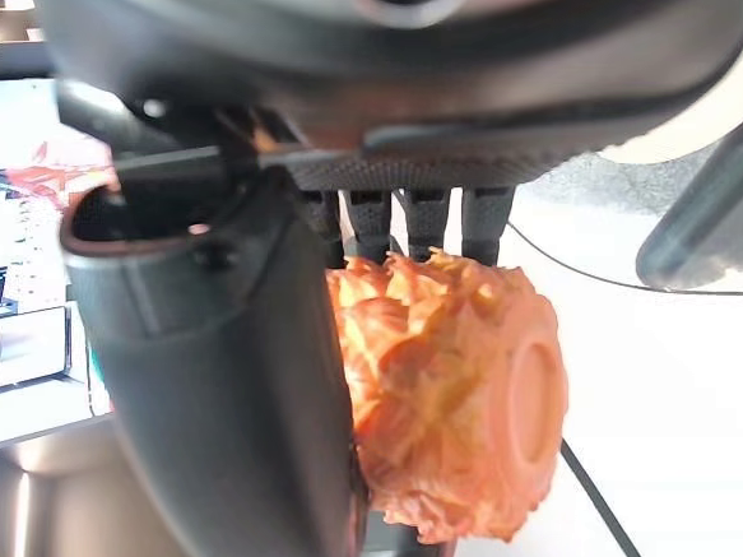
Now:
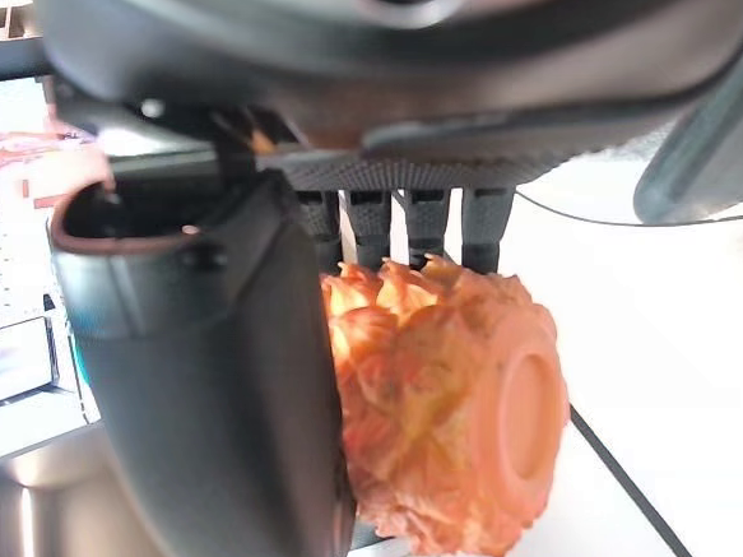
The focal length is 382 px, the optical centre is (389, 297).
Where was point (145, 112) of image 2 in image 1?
on the gripper
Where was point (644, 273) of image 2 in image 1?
[661, 323]
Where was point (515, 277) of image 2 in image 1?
moved
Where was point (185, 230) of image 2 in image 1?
on the gripper
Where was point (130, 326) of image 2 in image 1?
on the gripper
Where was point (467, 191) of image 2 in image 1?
on the gripper
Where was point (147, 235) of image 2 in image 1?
on the gripper
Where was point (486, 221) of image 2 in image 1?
on the gripper
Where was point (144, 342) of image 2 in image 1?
on the gripper
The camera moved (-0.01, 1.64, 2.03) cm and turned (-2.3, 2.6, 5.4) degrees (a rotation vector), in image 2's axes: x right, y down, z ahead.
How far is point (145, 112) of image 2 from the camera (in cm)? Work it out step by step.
In image 1: it moves with the camera, so can't triangulate
Estimated depth ~ 4.6 cm
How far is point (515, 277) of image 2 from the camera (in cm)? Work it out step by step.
In image 1: it moved, so can't triangulate
Estimated depth ~ 11.4 cm
